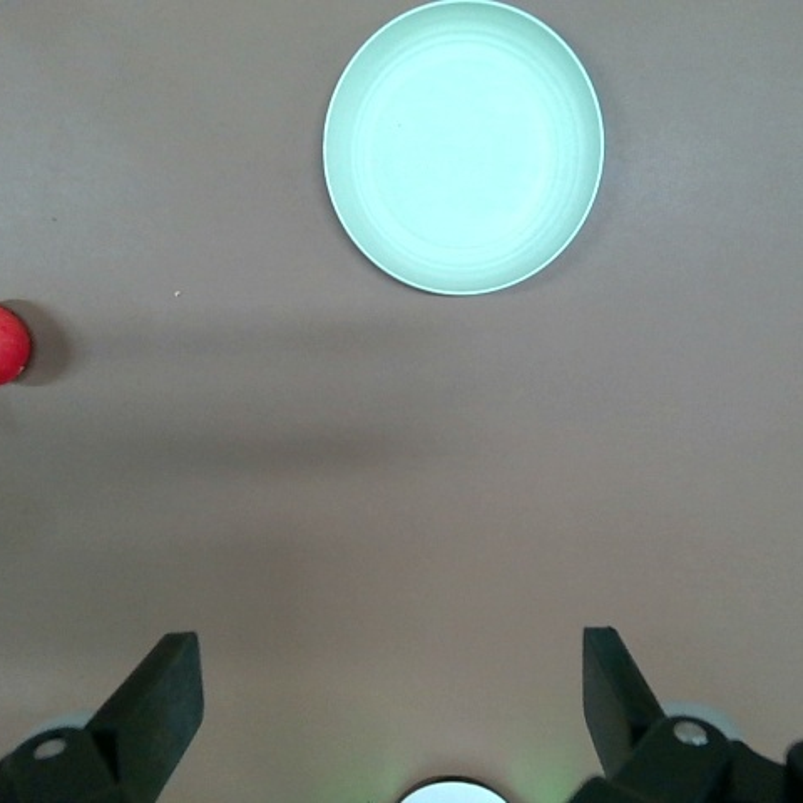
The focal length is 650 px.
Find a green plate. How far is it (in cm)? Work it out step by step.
Pixel: (462, 129)
Opposite edges: (323, 147), (603, 147)
Apparent span = 603 - 323 = 280 px
Physical span ≈ 22.5 cm
Distance = focal length * physical span / apparent span = 650 * 22.5 / 280 = 52.2 cm
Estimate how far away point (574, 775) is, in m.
0.685
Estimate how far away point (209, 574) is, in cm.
64.0
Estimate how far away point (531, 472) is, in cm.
60.5
